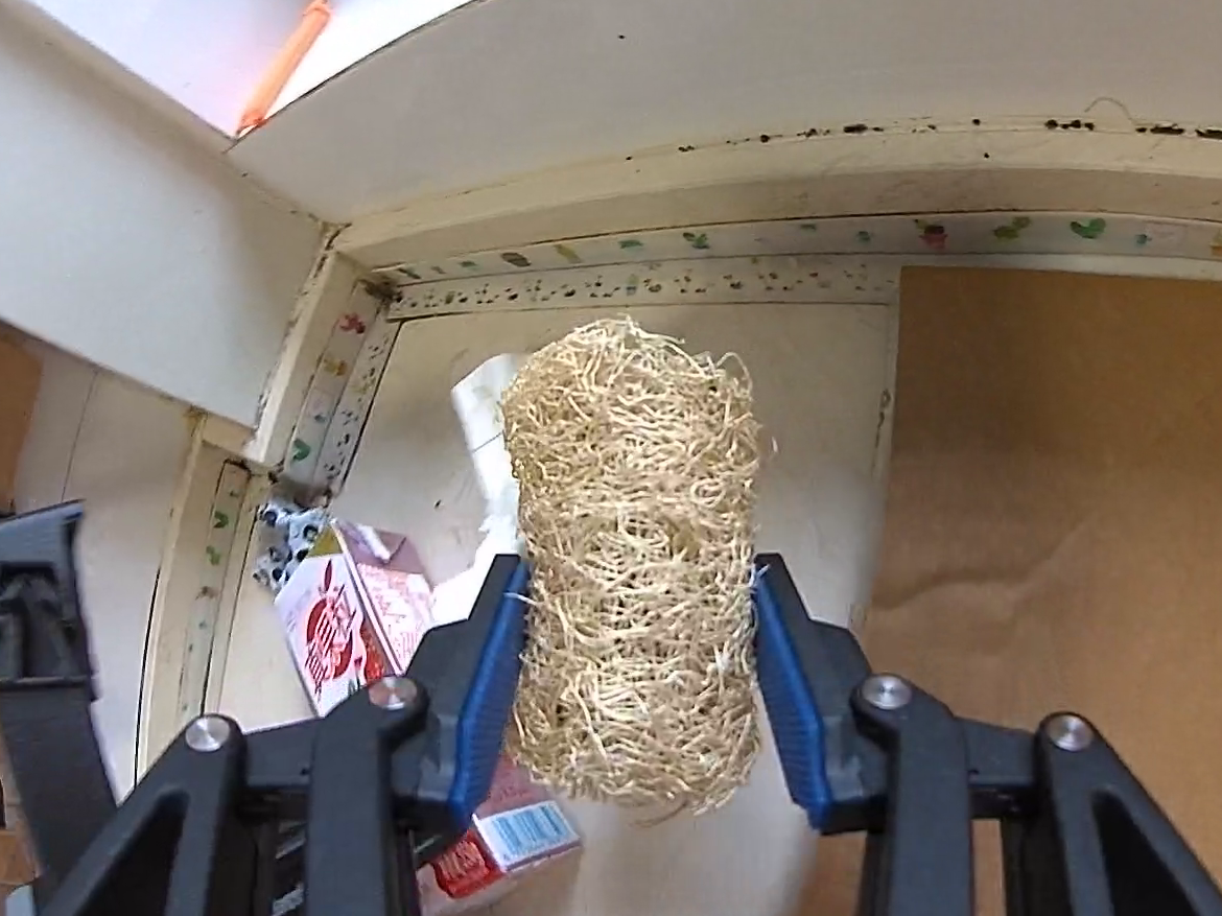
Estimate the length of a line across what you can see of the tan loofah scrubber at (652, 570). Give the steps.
Physical span ≈ 3.8 cm
Opposite edges: (535, 572), (751, 569)
Span in the image = √((751 - 535)² + (572 - 569)²) = 216 px
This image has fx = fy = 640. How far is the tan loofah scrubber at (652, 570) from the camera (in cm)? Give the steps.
Depth = focal length · physical span / span in the image = 640 · 3.8 / 216 = 11.3 cm
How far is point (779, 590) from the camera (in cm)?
10.6
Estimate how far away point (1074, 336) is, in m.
0.13
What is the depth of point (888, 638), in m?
0.13
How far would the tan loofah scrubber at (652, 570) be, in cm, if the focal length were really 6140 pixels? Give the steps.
Depth = focal length · physical span / span in the image = 6140 · 3.8 / 216 = 108.0 cm
